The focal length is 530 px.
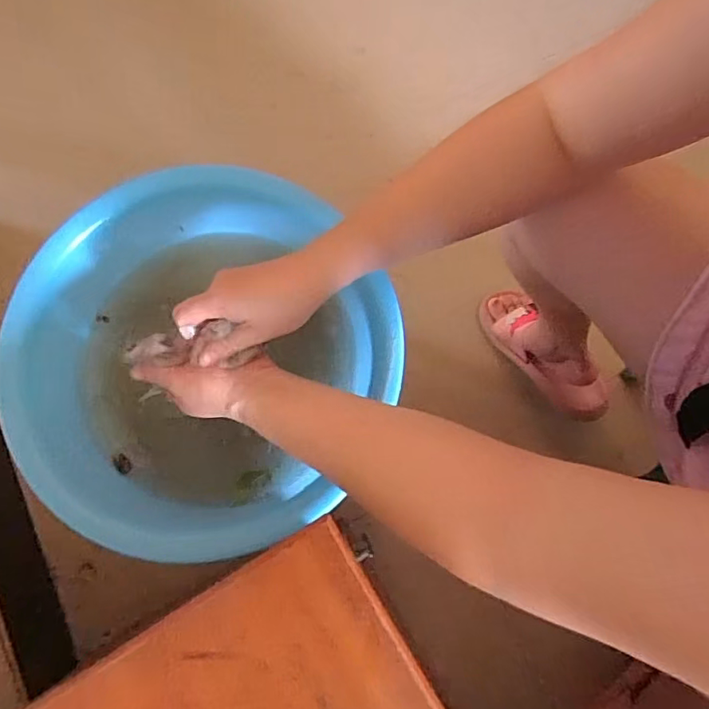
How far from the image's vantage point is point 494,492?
0.988 ft

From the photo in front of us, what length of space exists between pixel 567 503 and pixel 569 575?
0.111 ft

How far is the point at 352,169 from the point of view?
42.05 inches

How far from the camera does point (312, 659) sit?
0.305 meters

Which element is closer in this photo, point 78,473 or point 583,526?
point 583,526

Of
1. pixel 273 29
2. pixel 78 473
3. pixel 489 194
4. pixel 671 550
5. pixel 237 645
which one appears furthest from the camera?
pixel 273 29

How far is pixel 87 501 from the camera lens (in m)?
0.455

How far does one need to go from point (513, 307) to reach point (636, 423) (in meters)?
0.254

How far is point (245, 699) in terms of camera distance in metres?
0.303

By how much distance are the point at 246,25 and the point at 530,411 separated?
1110 mm

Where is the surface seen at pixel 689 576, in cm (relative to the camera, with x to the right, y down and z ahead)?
(13.9, 9.1, 22.9)

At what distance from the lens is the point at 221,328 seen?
0.420 metres

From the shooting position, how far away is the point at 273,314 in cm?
41.9

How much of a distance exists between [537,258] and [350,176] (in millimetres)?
643

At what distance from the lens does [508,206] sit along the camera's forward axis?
41.7 cm

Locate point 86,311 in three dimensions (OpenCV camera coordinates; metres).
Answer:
(-0.276, -0.045, 0.539)

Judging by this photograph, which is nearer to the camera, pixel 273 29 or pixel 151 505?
pixel 151 505

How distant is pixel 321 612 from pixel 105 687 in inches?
4.81

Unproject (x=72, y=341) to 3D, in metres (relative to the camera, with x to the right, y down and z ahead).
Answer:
(-0.284, -0.014, 0.529)

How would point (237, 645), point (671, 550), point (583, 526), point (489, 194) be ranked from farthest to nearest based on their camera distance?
point (489, 194)
point (237, 645)
point (583, 526)
point (671, 550)

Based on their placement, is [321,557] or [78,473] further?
[78,473]

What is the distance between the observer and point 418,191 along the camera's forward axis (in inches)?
15.28
